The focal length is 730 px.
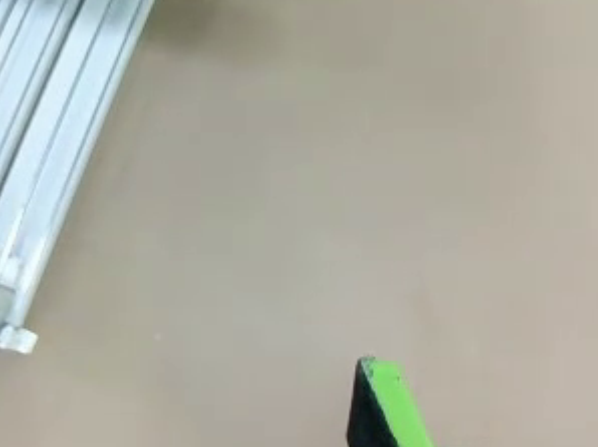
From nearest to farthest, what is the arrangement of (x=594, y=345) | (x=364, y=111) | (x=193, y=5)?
(x=594, y=345), (x=364, y=111), (x=193, y=5)

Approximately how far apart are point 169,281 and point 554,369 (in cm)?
31.1

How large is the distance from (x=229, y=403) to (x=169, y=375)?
2.10 inches

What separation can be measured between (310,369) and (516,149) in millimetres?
238

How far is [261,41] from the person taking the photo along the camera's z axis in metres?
0.618

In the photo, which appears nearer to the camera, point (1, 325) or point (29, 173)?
point (1, 325)

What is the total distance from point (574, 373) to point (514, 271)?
0.093m

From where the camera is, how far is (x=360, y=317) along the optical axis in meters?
0.557

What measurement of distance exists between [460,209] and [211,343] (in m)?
0.221

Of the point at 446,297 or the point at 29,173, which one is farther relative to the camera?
the point at 29,173

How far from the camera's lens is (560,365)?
20.91 inches

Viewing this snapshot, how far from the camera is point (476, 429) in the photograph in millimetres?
527

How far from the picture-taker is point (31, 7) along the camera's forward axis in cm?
65.0

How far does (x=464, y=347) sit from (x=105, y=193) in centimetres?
32.0

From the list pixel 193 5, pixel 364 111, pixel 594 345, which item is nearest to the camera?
pixel 594 345

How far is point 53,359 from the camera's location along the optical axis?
576 millimetres

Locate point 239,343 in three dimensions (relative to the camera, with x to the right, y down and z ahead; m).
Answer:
(-0.044, 0.094, 0.563)

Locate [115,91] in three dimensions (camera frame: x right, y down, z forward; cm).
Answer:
(-16.1, -11.7, 62.3)

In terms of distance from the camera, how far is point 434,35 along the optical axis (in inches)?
23.69

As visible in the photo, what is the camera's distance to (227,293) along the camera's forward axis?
22.55 inches

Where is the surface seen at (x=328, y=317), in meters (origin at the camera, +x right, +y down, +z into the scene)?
(0.023, 0.072, 0.560)

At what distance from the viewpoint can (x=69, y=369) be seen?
0.571m
